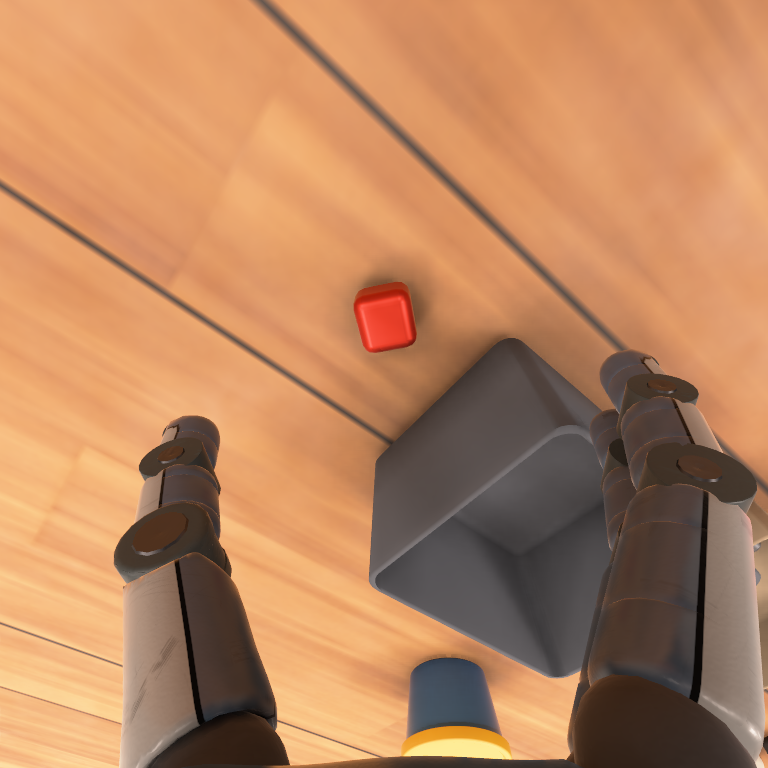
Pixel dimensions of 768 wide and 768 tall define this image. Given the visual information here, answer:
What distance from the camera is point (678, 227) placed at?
0.604ft

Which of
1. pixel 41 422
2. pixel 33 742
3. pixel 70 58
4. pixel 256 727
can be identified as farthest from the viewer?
pixel 33 742

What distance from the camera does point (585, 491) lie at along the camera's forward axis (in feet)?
0.852

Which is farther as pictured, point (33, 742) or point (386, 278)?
point (33, 742)

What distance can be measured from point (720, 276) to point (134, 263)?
29.4cm

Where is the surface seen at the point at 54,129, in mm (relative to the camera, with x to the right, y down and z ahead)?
(-143, -111, 170)

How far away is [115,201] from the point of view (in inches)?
7.22

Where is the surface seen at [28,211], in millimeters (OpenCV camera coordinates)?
(-169, -82, 186)

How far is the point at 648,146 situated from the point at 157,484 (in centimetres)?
22.3

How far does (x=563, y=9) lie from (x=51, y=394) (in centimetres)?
32.0

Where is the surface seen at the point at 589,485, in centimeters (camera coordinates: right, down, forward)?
(13.5, 6.7, 25.7)

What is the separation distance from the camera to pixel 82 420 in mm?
245

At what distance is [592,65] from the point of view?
15.6 centimetres

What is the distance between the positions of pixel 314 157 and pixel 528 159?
9.4 cm

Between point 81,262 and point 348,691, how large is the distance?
453 millimetres

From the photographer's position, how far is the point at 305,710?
1.418 feet

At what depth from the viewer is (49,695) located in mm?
426

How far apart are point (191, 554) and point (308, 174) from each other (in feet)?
0.537

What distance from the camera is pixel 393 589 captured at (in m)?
0.187

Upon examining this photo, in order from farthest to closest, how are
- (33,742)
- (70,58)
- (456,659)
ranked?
(33,742)
(456,659)
(70,58)

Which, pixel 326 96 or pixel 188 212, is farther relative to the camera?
pixel 188 212

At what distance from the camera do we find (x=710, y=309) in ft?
0.666

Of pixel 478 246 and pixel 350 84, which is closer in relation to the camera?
pixel 350 84
